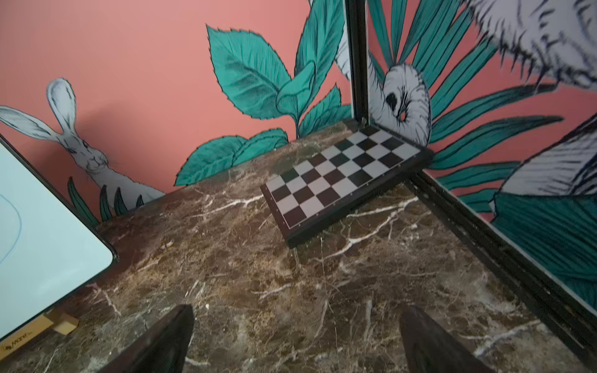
From the hand's current position, the checkered board seen at (x=342, y=174) is to the right.
In the pointing direction, the distance still to close between the jaws and the checkered board seen at (x=342, y=174) is 0.29 meters.
